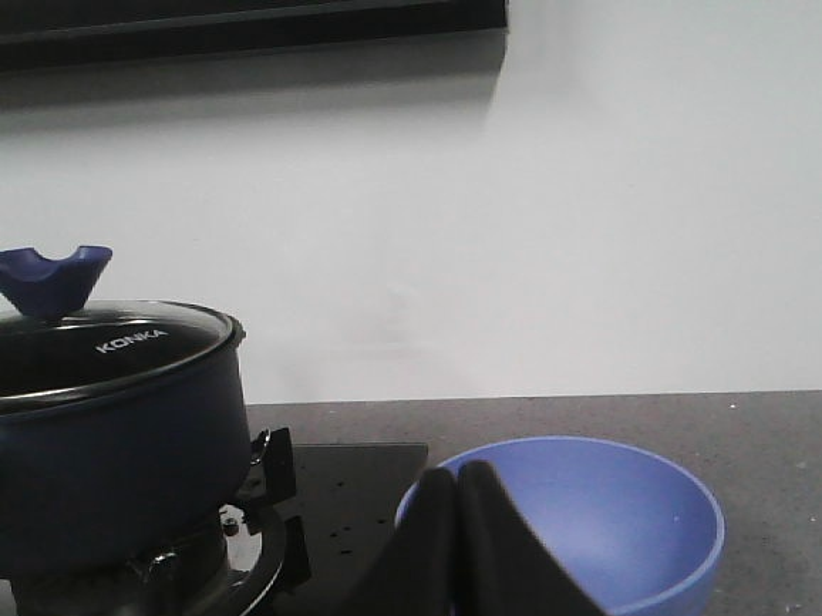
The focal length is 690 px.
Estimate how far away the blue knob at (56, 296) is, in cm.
35.7
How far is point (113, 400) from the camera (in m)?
0.305
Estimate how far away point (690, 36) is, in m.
0.543
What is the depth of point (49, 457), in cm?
29.8
